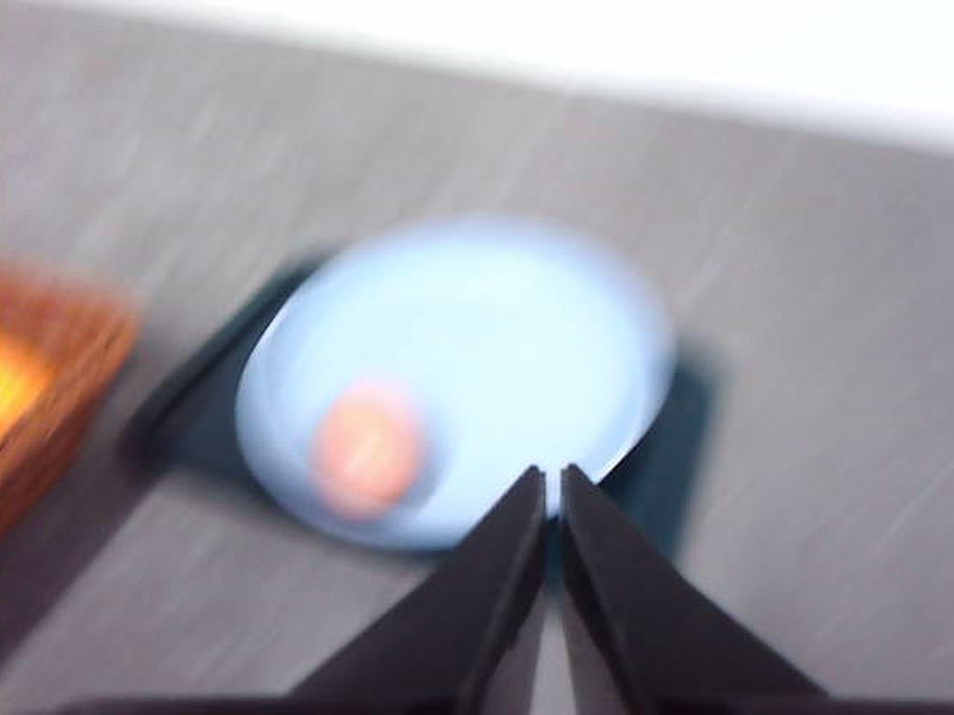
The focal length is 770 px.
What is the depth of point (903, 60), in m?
0.63
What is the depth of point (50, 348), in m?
0.36
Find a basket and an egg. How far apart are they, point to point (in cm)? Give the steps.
Basket: pixel (77, 322), depth ≈ 35.2 cm
Egg: pixel (370, 445), depth ≈ 31.9 cm
Offset in the image plane ≈ 14.8 cm
Depth offset = 35.2 - 31.9 = 3.3 cm
Straight-line distance = sqrt(offset in the image plane^2 + depth offset^2) = sqrt(14.8^2 + 3.3^2) = 15.2 cm
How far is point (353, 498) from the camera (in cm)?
31.6
